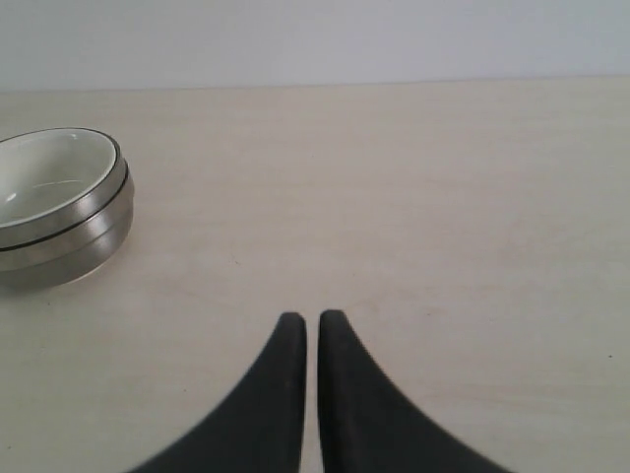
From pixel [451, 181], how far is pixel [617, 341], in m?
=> 0.199
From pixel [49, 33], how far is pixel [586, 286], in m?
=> 0.696
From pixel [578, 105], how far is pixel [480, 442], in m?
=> 0.453
